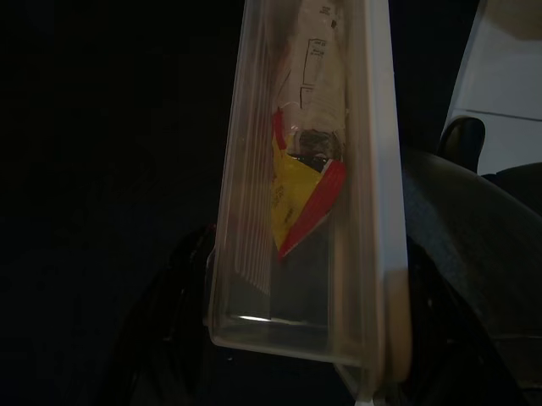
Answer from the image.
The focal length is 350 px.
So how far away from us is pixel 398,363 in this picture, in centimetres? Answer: 8.1
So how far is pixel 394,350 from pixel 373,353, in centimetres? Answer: 0.5
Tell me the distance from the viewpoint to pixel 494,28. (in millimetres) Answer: 575
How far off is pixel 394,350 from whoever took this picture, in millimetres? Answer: 82
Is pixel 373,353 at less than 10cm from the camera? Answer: Yes
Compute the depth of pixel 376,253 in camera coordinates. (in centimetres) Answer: 9.0
